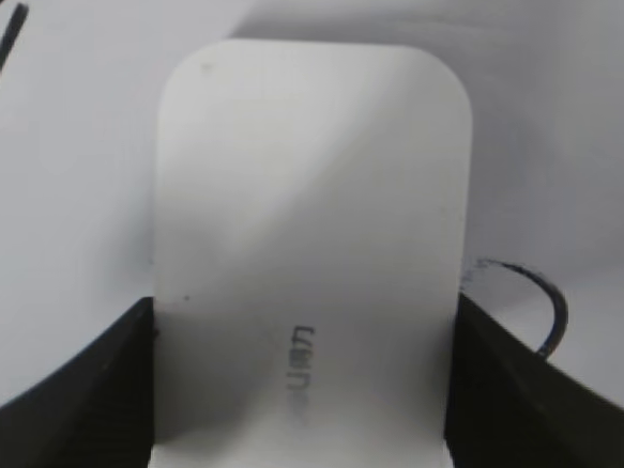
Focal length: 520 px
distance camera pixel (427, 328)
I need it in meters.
That's 0.105 meters.
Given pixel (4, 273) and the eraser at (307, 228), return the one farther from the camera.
Pixel (4, 273) is the farther one.
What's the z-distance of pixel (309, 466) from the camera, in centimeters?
Approximately 10.9 centimeters.
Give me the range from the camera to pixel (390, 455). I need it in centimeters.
About 10.9 centimeters from the camera.
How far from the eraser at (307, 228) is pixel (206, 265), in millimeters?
About 22 millimeters.
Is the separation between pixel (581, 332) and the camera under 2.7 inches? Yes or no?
no
